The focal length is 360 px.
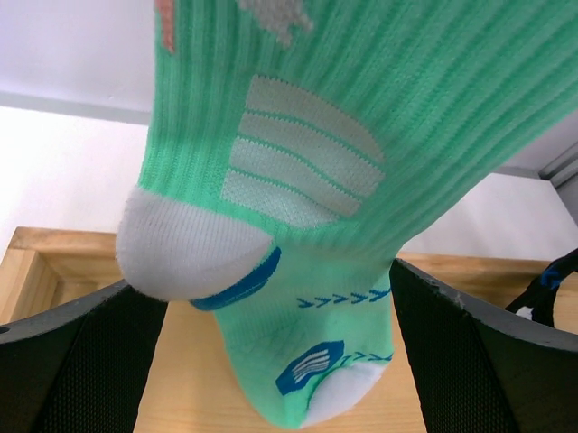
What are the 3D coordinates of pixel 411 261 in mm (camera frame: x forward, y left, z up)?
(274, -95, -32)

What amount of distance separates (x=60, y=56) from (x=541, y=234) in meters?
0.542

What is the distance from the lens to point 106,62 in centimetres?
32.5

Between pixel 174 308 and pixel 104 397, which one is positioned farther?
pixel 174 308

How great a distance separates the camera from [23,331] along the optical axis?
7.7cm

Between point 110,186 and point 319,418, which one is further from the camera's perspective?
point 110,186

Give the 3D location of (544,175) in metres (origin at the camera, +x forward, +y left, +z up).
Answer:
(0.507, -0.370, 0.064)

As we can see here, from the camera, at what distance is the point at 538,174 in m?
0.508

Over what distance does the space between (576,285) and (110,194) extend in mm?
436

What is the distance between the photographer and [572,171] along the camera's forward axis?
484mm

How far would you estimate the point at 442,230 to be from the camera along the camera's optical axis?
1.235 feet

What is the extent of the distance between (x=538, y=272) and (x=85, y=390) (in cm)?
34.3

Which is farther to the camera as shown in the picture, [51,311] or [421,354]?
[421,354]

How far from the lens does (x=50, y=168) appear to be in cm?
29.5

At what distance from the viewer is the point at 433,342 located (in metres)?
0.109

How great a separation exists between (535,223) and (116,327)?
1.561 feet

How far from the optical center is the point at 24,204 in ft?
0.893

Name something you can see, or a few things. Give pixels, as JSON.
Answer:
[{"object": "mint sock", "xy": [361, 117]}]
